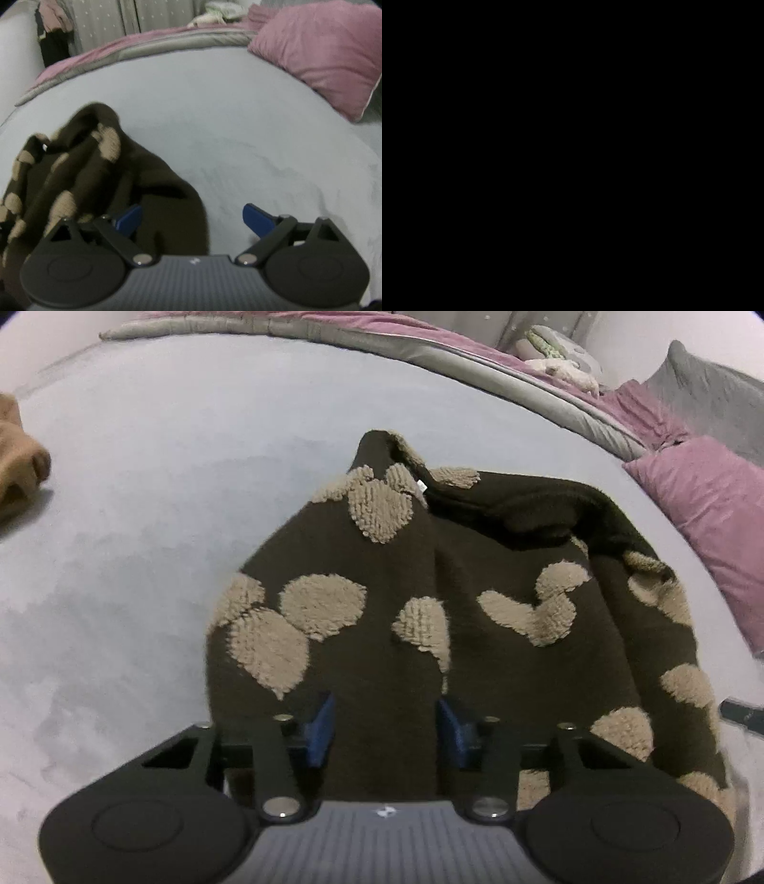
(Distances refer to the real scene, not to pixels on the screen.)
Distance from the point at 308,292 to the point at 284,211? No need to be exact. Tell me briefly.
18 cm
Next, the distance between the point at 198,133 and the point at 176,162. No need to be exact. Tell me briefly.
7 cm or so.
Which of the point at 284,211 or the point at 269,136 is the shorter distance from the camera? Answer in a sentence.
The point at 284,211 is closest.
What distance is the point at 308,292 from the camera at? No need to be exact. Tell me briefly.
3 cm.
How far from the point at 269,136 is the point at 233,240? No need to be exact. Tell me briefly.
Straight line: 19 cm.
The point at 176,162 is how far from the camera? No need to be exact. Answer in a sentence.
It's 26 cm away.
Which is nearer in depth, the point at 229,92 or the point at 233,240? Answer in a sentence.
That would be the point at 233,240.
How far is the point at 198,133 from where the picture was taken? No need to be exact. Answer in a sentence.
It's roughly 31 cm from the lens.
